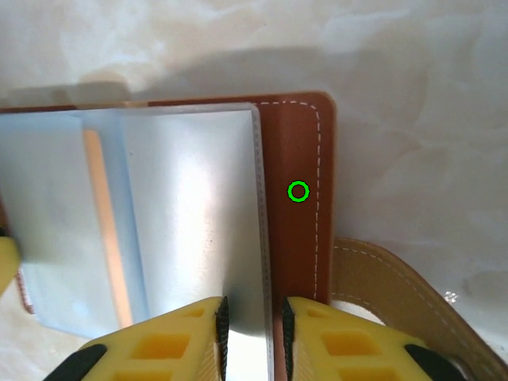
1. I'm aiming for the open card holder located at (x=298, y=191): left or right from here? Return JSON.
{"estimate": "right"}
